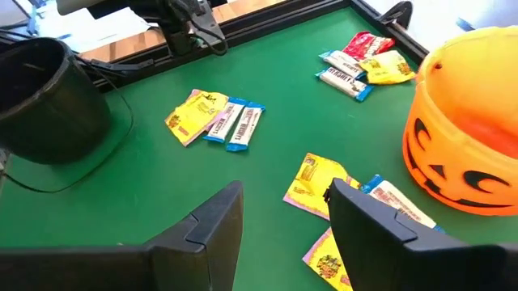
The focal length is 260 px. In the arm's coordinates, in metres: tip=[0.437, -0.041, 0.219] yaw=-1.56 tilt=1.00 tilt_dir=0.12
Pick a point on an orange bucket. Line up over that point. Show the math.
Orange bucket: pixel (469, 137)
Going straight down, the gripper lands at: (306, 280)
Gap right in the image ≈ 0.138 m
Gap up in the image ≈ 0.076 m
Image right, in the arm's axes = (cos(yaw), sin(yaw)) = (cos(-1.56), sin(-1.56)) = (0.011, -1.000)
Image up, in the arm's axes = (-sin(yaw), cos(yaw)) = (1.000, 0.011)
Move = gap right × image right + gap up × image up = 0.138 × (0.011, -1.000) + 0.076 × (1.000, 0.011) = (0.078, -0.137) m
New position = tip + move = (0.437, -0.041) + (0.078, -0.137) = (0.515, -0.178) m
Distance to move = √(0.078² + (-0.137)²) = 0.158 m
Lined up before moving (within 0.02 m)? 0.158 ≥ 0.02, so no
